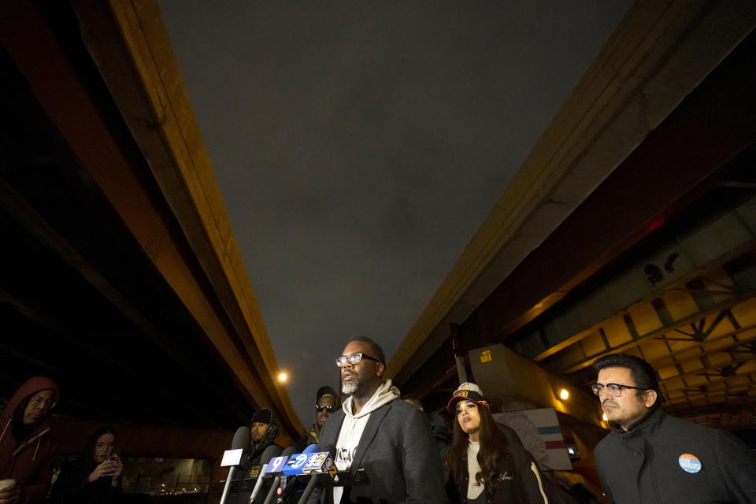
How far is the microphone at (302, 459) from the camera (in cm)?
164.6
